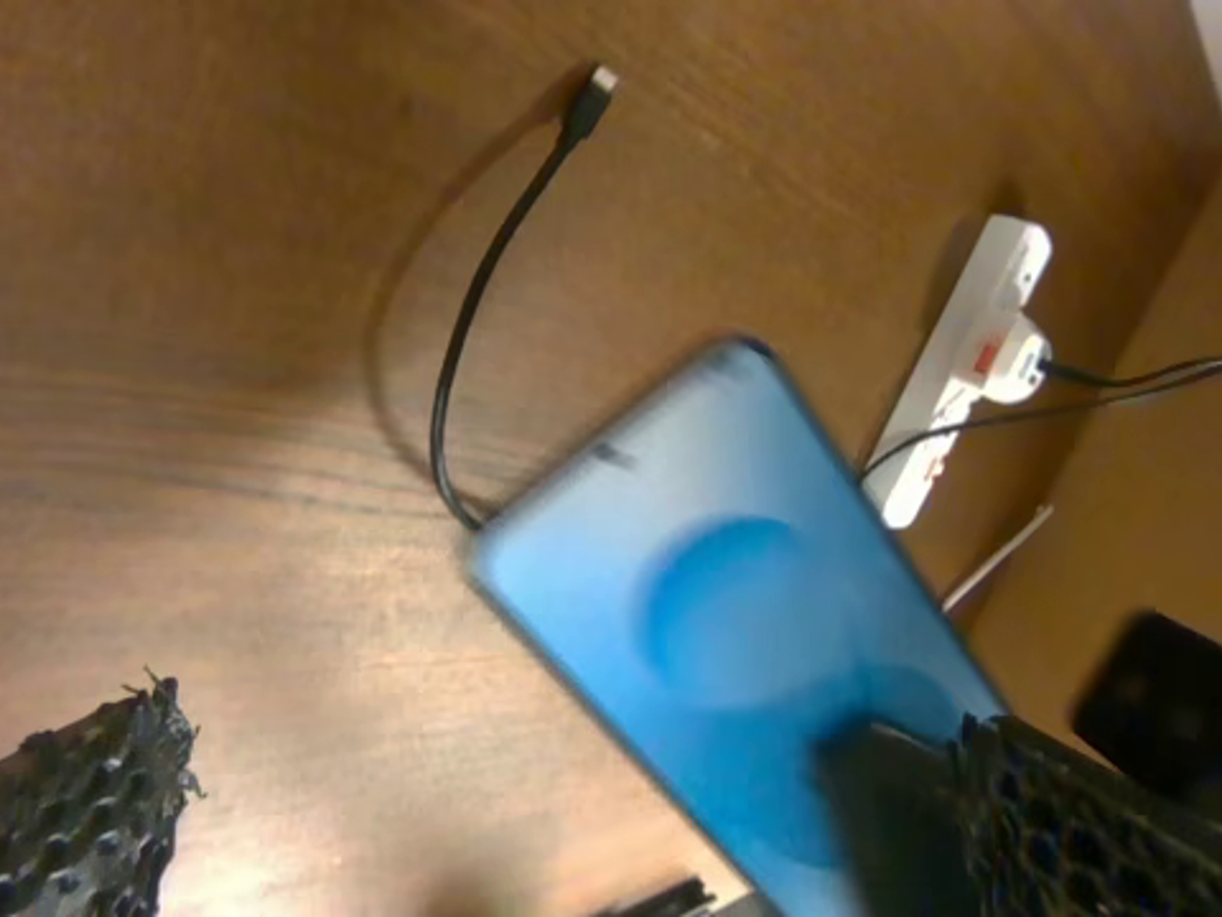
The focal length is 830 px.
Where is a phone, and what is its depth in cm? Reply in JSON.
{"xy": [696, 569], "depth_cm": 17.1}
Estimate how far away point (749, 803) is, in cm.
18.8
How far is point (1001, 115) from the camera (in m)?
0.463
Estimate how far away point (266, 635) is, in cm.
29.1
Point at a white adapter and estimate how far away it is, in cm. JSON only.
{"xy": [983, 352], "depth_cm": 48.5}
